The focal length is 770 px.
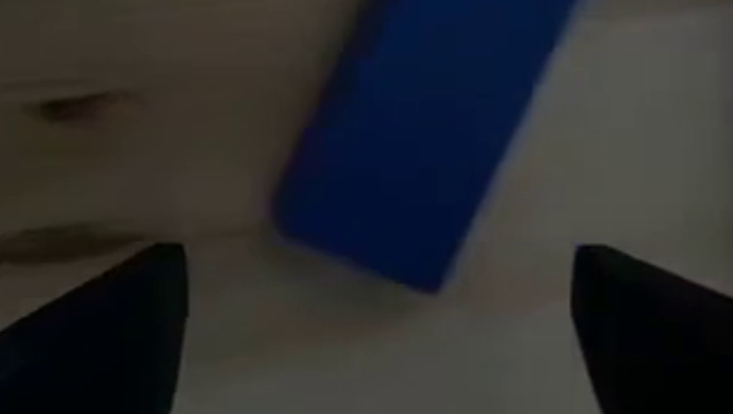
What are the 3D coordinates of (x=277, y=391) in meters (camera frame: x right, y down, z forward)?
(-0.014, 0.028, 0.121)

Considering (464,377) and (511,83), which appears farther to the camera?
(464,377)

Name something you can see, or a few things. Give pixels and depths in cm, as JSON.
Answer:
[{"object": "blue bar", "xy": [471, 36], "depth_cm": 10.4}]

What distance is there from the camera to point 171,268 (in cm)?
9.6

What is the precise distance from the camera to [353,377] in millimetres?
124

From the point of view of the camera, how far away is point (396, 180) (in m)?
0.107

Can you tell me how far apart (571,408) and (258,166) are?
0.069 metres

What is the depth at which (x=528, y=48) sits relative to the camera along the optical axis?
107 millimetres

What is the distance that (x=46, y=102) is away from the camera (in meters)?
0.100

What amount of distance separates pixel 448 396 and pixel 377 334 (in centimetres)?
1.7

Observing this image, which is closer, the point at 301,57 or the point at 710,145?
the point at 301,57

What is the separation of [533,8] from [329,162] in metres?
0.035

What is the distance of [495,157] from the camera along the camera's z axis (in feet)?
0.360

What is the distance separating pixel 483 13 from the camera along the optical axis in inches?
4.09

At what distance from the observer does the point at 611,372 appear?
0.326 feet

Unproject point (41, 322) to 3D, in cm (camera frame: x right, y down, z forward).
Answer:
(-3.3, 1.2, 7.7)

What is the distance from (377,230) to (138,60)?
4.0 cm
